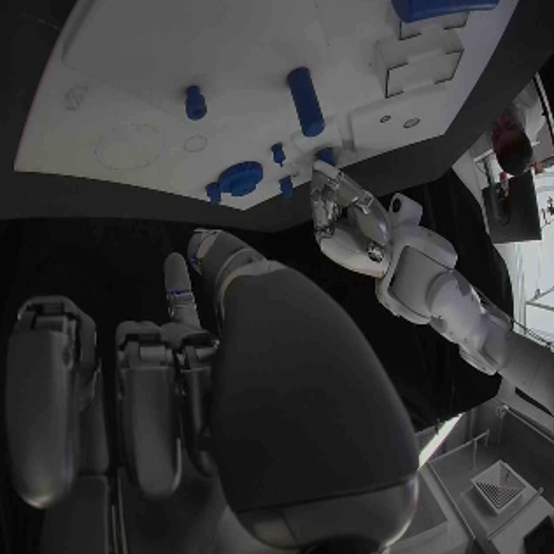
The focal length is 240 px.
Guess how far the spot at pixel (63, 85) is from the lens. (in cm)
That's 8.5 cm.
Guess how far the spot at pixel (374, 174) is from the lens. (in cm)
That's 48.4 cm.
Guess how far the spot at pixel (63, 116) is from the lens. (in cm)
That's 10.3 cm.
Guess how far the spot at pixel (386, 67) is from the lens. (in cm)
That's 14.7 cm.
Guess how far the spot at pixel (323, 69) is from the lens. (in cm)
That's 14.6 cm.
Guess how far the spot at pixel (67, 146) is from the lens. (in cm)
That's 12.7 cm.
